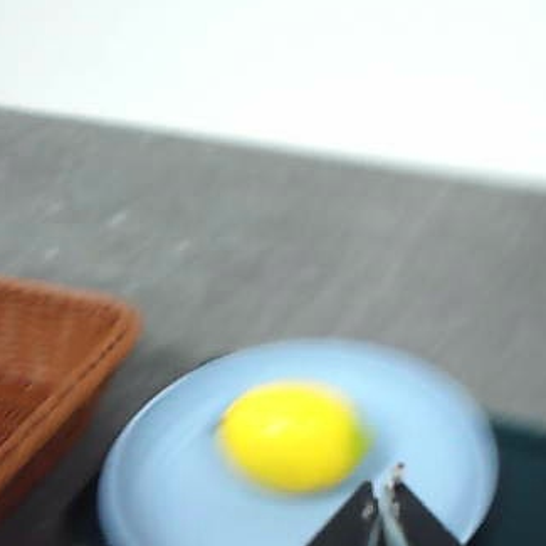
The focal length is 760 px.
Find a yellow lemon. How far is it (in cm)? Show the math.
Pixel: (291, 434)
Endpoints: (219, 437), (365, 437)
Apparent span = 365 - 219 = 146 px
True span: about 7.4 cm
Depth = focal length * true span / apparent span = 760 * 7.4 / 146 = 38.5 cm
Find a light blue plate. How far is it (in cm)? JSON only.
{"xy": [194, 530], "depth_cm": 37.8}
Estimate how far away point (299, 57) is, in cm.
74.1
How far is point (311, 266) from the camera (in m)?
0.607
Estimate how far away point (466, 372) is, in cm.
50.0
